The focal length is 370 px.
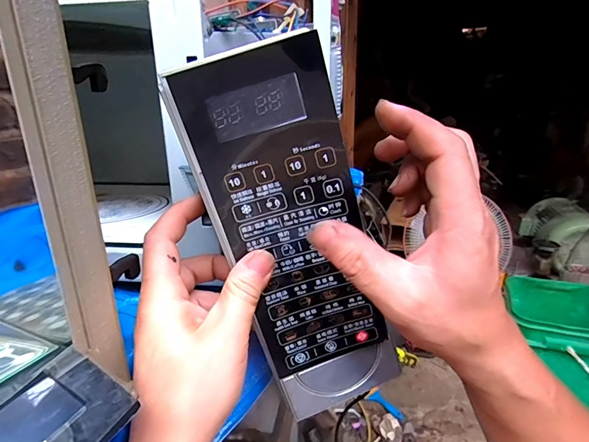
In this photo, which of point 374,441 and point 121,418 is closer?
point 121,418

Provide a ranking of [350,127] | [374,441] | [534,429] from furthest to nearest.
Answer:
[350,127]
[374,441]
[534,429]

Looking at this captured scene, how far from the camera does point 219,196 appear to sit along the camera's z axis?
226mm

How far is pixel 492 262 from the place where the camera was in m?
0.185

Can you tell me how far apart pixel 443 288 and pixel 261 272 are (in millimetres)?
106

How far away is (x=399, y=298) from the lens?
0.604 ft

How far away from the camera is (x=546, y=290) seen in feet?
4.273

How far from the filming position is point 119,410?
0.166 metres

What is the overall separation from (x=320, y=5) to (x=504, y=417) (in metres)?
0.286

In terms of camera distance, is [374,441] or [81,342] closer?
[81,342]

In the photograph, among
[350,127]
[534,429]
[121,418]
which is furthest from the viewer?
[350,127]

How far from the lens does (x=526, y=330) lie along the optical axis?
113.1 centimetres

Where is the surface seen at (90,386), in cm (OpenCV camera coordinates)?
(-9.2, 7.5, 16.8)

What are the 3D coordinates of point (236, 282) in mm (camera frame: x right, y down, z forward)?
(-35, 38, 227)

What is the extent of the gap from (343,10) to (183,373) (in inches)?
68.18

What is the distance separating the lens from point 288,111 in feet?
0.733

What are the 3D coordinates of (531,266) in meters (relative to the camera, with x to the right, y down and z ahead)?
(1.366, 0.263, 2.143)

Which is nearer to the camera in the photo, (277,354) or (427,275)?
(427,275)

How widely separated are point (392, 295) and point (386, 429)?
1174mm

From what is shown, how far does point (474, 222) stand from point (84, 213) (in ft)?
0.628

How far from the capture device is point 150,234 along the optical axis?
225mm

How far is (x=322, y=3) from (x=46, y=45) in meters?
0.177

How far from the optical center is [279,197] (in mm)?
228
